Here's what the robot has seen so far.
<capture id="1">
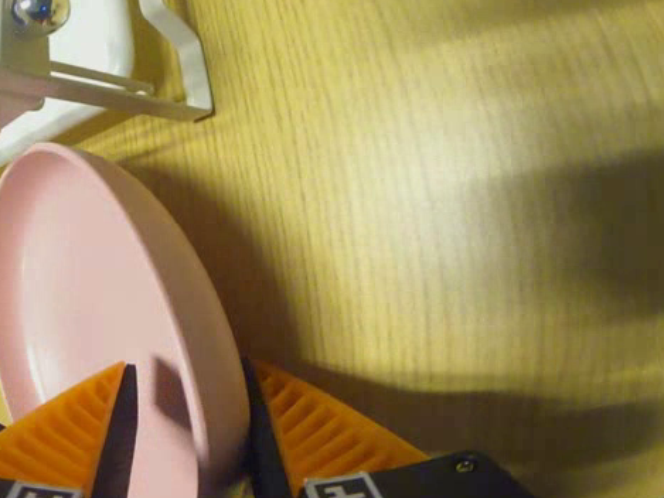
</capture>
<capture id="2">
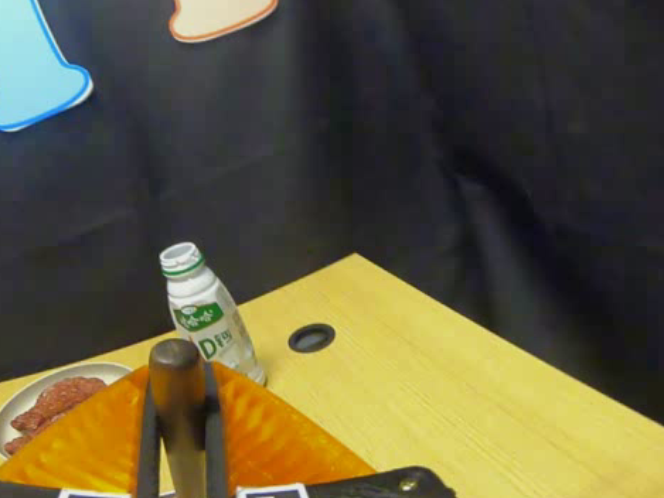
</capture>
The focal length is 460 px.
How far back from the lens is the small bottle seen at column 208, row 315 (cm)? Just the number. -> 38.5
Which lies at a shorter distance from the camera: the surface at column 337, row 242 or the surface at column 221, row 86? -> surface at column 221, row 86
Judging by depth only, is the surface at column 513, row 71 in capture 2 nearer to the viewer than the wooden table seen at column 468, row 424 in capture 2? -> nope
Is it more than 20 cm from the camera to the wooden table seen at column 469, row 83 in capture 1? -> nope
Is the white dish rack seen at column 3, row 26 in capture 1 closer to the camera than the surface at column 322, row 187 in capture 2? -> yep
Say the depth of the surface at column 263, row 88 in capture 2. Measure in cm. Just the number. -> 59.1
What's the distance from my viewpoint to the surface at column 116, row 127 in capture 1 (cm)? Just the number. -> 19.6
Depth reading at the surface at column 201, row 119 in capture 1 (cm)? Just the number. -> 17.5
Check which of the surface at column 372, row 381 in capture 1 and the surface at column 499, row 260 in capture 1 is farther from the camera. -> surface at column 372, row 381 in capture 1
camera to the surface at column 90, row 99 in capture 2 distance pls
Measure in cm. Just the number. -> 49.8
